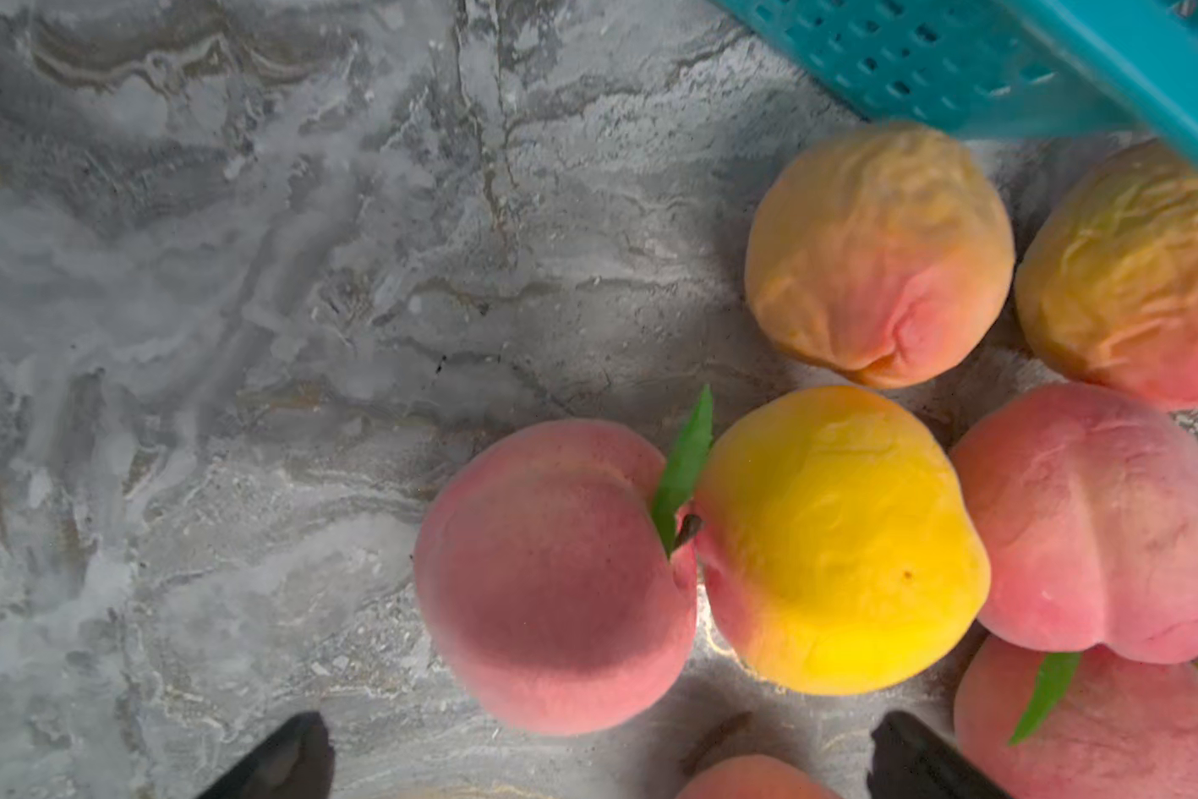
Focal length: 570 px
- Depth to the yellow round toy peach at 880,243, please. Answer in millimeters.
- 137 mm
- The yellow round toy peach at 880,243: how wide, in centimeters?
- 6.7 cm
